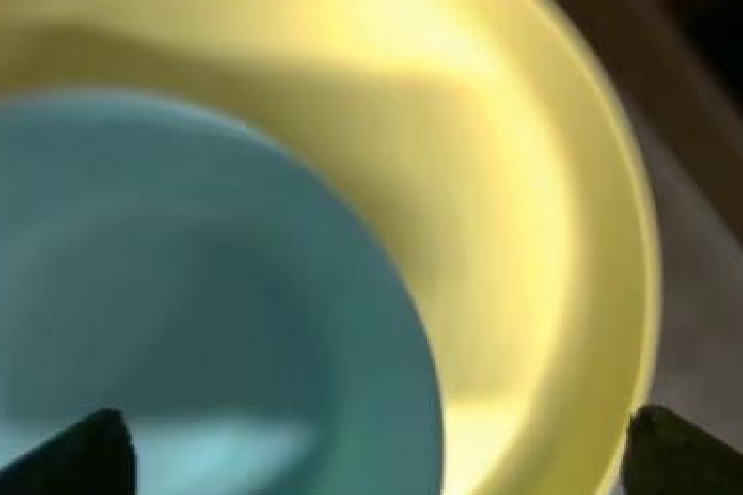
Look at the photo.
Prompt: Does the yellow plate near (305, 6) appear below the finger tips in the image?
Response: No.

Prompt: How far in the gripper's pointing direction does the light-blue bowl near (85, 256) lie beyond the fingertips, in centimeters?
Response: 5.3 cm.

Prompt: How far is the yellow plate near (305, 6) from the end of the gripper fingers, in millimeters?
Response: 105 mm.

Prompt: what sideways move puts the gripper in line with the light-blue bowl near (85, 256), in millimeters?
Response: 65 mm left.

